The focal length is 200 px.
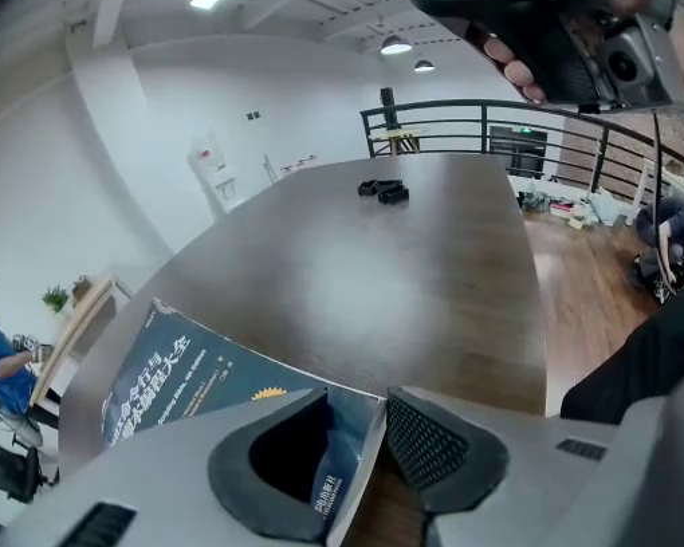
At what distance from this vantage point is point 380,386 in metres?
0.131

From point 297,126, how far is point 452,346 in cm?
396.8

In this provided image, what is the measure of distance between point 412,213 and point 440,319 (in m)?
0.201

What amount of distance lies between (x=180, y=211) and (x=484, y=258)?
8.298 ft

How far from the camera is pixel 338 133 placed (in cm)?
388.2

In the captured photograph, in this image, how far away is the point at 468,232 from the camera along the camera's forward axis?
0.761 feet

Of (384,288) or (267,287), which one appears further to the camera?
(267,287)

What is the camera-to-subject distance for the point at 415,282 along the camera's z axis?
0.197 m

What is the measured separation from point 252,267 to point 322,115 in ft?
14.267

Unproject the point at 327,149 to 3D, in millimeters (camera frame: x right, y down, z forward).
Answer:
(-306, -2484, 3748)

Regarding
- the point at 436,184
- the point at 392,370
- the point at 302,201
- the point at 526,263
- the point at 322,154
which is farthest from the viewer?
the point at 322,154

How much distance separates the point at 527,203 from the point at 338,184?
6.079 ft

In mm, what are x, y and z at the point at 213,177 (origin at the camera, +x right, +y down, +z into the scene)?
(-1413, -1069, 1960)

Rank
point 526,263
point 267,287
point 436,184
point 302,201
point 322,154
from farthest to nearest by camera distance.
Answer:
1. point 322,154
2. point 302,201
3. point 436,184
4. point 267,287
5. point 526,263

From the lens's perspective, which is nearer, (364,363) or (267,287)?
(364,363)

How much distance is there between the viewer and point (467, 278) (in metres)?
0.180

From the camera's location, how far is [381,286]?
0.206m

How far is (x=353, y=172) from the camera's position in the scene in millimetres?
591

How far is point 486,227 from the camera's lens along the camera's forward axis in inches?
9.11

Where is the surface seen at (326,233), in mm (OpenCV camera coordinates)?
(-25, -64, 326)

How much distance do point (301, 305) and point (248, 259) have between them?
17.7cm

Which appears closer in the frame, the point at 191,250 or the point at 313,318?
the point at 313,318

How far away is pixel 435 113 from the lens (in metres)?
3.899
